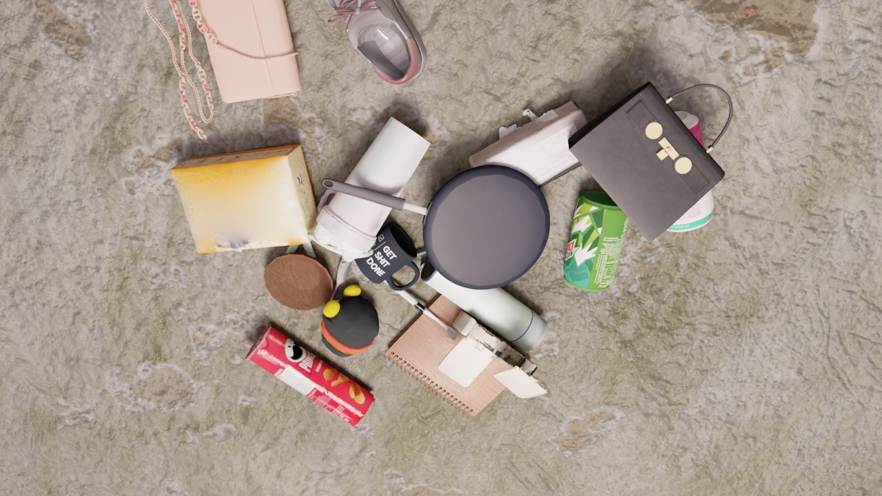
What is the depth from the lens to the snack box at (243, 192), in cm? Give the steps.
Edge pixels: (183, 210), (313, 193)
Physical size across the line of sight ≈ 20.5 cm
Size in pixels = √((313 − 183)² + (210 − 193)²) = 131 px
Focal length ≈ 630 px
Depth = focal length × physical size / size in pixels = 630 × 20.5 / 131 = 98.6 cm
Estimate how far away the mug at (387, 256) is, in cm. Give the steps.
Edge pixels: (407, 233), (369, 280)
Physical size across the line of sight ≈ 9.8 cm
Size in pixels = √((407 − 369)² + (280 − 233)²) = 60 px
Depth = focal length × physical size / size in pixels = 630 × 9.8 / 60 = 102.9 cm
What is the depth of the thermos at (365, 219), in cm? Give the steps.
Edge pixels: (405, 125), (332, 250)
Physical size across the line of sight ≈ 22.0 cm
Size in pixels = √((405 − 332)² + (250 − 125)²) = 145 px
Depth = focal length × physical size / size in pixels = 630 × 22.0 / 145 = 95.6 cm
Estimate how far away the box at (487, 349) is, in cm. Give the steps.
Edge pixels: (452, 324), (546, 393)
Physical size across the line of sight ≈ 18.4 cm
Size in pixels = √((546 − 452)² + (393 − 324)²) = 117 px
Depth = focal length × physical size / size in pixels = 630 × 18.4 / 117 = 99.1 cm
